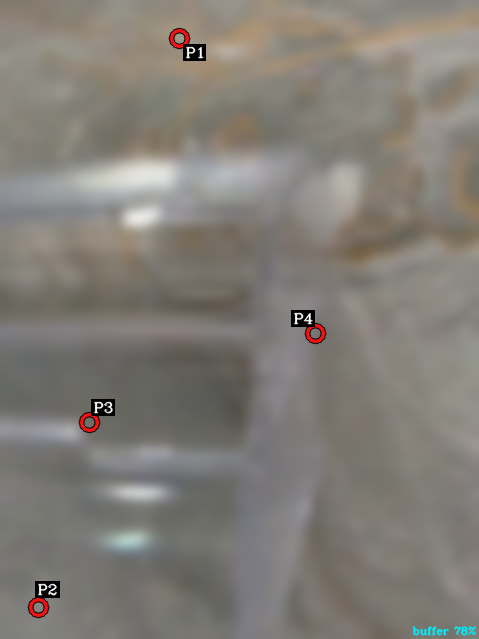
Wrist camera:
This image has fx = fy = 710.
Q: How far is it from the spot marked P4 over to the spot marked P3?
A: 2.1 inches
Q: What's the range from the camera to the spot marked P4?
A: 5.7 inches
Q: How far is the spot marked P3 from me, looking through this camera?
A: 6.2 inches
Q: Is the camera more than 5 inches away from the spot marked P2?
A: yep
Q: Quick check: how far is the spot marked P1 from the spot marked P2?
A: 5.2 inches
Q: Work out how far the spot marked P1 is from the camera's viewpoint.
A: 5.9 inches
